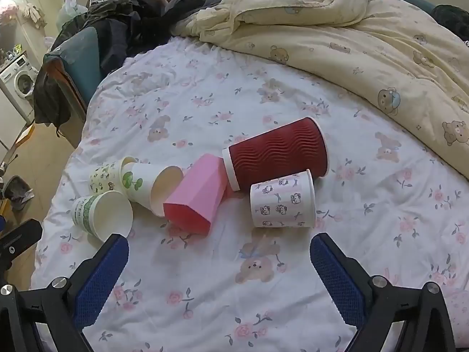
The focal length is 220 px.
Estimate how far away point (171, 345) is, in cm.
18.1
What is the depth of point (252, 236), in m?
0.262
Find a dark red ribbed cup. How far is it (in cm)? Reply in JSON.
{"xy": [292, 148], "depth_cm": 25.5}
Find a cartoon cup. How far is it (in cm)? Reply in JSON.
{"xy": [284, 202], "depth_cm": 22.7}
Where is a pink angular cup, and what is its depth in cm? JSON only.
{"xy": [191, 208], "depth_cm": 23.9}
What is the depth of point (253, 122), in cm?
39.4
